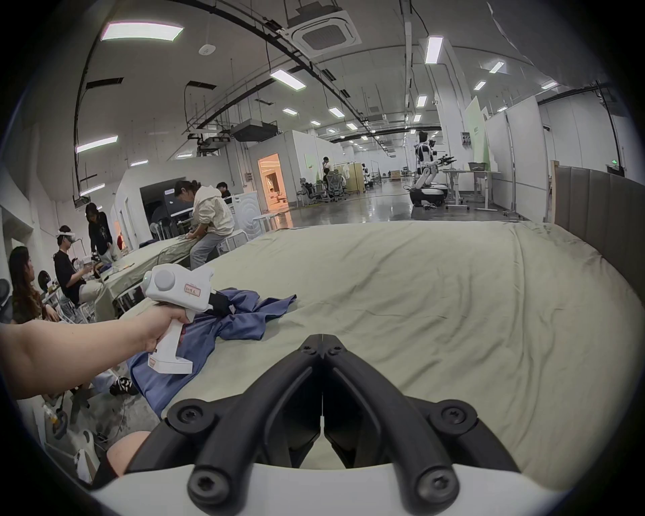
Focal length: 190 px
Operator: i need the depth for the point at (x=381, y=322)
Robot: approximately 13 in
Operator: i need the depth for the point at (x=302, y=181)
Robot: approximately 262 in
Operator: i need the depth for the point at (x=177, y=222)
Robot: approximately 197 in
